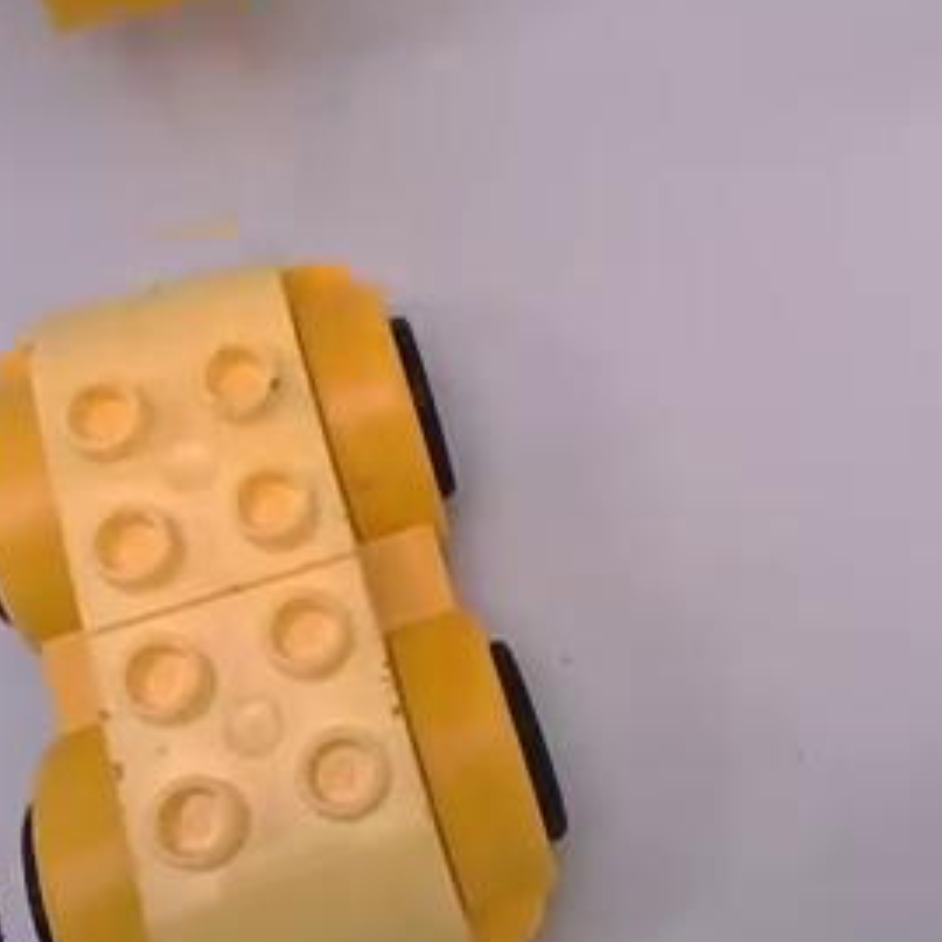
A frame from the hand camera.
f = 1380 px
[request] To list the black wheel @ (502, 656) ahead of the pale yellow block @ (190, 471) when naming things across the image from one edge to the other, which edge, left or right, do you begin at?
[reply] right
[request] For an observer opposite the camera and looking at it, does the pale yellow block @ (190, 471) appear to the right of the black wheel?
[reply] yes
